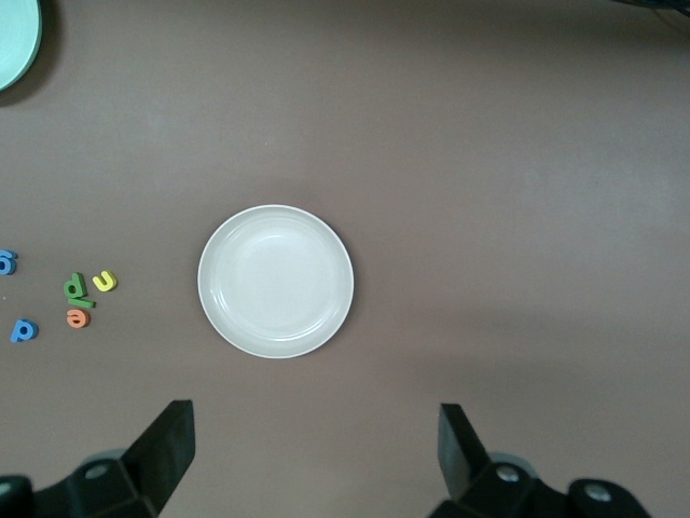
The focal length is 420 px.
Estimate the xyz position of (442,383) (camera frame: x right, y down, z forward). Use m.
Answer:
(0.130, 0.168, 0.570)

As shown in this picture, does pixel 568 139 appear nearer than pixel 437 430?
Yes

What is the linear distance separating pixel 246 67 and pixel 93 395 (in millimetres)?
491

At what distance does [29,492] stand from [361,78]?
51.9cm

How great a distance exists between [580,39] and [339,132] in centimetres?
32.2

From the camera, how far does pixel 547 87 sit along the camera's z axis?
1.714ft

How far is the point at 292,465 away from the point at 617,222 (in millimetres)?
551

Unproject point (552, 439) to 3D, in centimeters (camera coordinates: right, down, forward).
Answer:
(28.6, 25.0, 57.8)

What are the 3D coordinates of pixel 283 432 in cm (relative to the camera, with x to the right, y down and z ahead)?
(-9.1, 24.0, 58.2)

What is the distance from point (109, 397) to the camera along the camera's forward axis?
0.578 meters

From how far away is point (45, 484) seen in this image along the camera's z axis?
594 millimetres

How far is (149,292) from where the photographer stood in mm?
559

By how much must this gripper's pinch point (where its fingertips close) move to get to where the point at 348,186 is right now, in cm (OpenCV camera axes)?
(1.2, -15.6, 37.6)

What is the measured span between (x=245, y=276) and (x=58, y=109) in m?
0.320

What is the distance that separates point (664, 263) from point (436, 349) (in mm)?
323

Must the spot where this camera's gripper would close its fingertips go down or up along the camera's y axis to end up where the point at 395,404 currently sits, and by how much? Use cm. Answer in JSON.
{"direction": "down", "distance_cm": 13.8}

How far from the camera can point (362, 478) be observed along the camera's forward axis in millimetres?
588

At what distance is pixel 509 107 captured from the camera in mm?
526

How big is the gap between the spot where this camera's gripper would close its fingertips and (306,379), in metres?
0.423

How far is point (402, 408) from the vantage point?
575mm

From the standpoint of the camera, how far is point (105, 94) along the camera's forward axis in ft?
1.730

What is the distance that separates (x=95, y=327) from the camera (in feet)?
1.855

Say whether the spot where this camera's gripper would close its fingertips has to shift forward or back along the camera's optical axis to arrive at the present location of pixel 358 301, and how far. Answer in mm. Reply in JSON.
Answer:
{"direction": "forward", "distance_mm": 394}

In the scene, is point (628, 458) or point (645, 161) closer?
point (645, 161)
